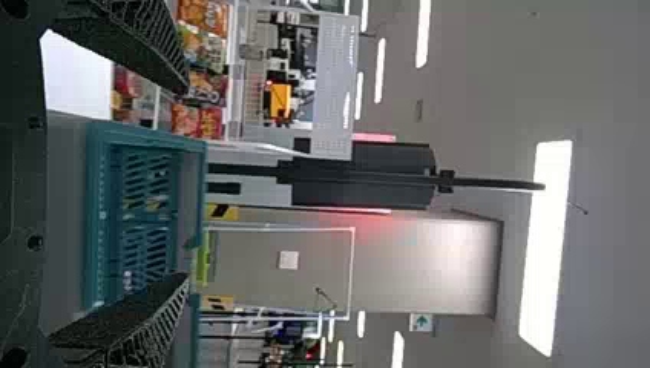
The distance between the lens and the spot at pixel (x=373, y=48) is 7.04 m.
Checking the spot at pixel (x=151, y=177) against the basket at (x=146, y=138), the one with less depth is the basket at (x=146, y=138).
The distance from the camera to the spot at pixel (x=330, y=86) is 1.57 m.
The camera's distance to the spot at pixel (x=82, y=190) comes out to 0.26 m.
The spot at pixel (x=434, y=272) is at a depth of 2.40 m.
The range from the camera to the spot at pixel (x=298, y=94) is 8.88 m.
